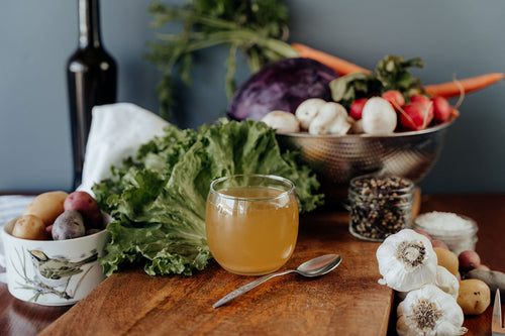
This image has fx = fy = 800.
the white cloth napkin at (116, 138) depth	1.08 metres
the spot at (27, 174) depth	1.36 metres
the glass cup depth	0.79 metres
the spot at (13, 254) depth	0.82 metres
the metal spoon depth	0.82 metres
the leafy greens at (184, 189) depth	0.87 metres
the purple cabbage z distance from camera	1.06 metres
